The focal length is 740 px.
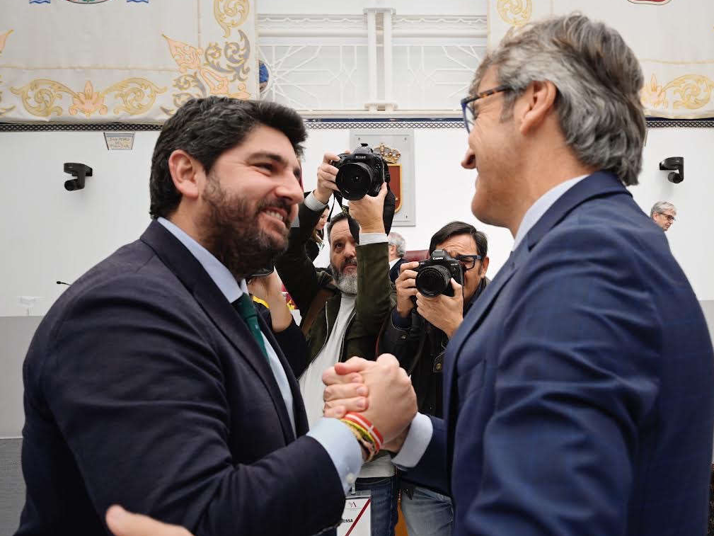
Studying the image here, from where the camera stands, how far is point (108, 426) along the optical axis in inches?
35.1

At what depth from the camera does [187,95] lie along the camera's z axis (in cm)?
669

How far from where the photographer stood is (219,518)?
0.85 metres

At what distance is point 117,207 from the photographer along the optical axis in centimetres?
696

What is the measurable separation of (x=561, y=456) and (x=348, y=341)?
1848 mm

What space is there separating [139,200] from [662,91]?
494 centimetres

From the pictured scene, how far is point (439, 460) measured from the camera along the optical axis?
117 cm

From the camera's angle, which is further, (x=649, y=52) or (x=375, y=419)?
(x=649, y=52)

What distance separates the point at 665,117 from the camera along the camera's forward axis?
266 inches

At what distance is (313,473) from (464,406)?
22cm

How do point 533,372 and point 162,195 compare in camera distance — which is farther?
point 162,195

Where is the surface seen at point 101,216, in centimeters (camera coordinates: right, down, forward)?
(-230, -47, 694)

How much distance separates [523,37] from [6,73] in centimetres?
672

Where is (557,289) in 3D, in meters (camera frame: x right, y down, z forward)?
(0.20, 0.02, 0.72)

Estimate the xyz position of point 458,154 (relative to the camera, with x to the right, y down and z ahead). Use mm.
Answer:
(973, -1084, 7042)

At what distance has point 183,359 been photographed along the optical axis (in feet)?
3.10

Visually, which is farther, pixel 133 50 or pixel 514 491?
pixel 133 50

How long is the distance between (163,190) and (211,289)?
22 centimetres

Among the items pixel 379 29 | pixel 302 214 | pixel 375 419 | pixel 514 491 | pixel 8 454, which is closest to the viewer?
pixel 514 491

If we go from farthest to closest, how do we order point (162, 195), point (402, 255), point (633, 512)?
point (402, 255) → point (162, 195) → point (633, 512)

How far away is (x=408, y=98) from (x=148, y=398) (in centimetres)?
679

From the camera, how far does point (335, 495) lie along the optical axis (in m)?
0.95

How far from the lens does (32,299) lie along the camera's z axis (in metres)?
6.06
